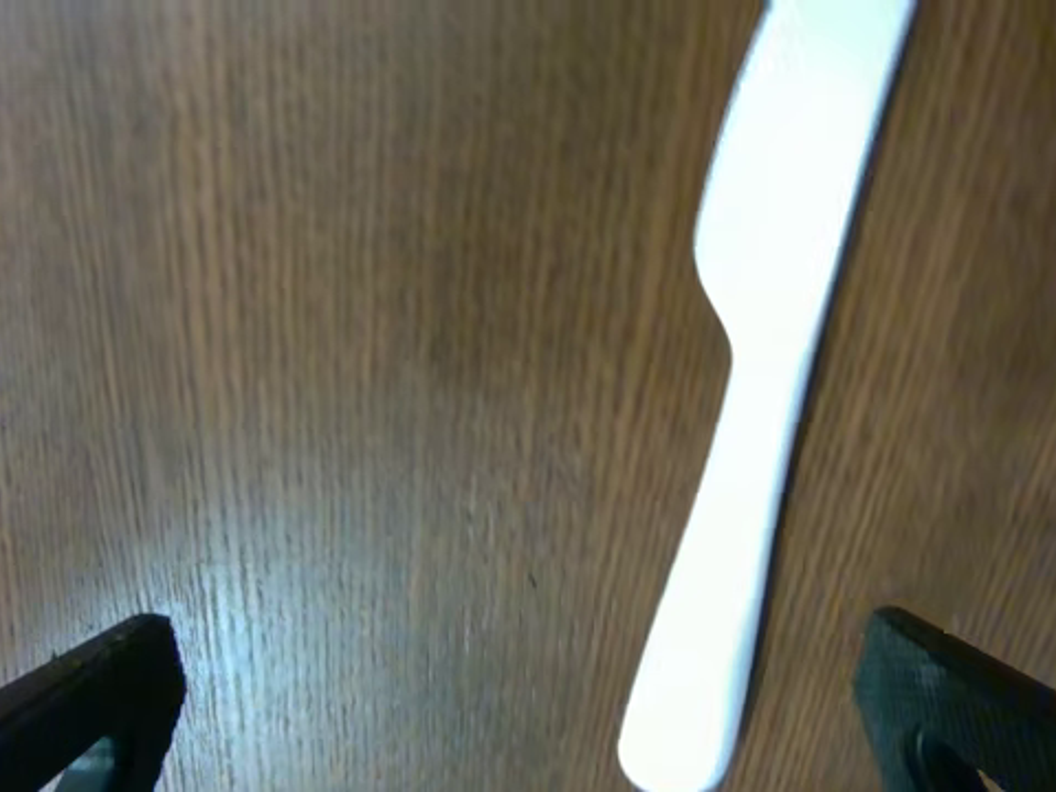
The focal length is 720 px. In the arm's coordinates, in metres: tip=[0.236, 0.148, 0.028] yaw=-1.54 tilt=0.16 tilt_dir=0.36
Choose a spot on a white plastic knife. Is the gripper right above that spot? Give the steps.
White plastic knife: at (821, 58)
Going straight down, the gripper lands at: (529, 514)
Gap right in the image ≈ 0.042 m
Gap up in the image ≈ 0.078 m
Image right, in the arm's axes = (cos(yaw), sin(yaw)) = (cos(-1.54), sin(-1.54)) = (0.031, -1.000)
Image up, in the arm's axes = (-sin(yaw), cos(yaw)) = (1.000, 0.031)
Move = gap right · image right + gap up · image up = 0.042 · (0.031, -1.000) + 0.078 · (1.000, 0.031) = (0.079, -0.040) m
Goal = tip + move = (0.236, 0.148) + (0.079, -0.040) = (0.315, 0.108) m
Length of the move = √(0.079² + (-0.040)²) = 0.089 m
Lined up (within 0.02 m)? 0.089 ≥ 0.02, so no
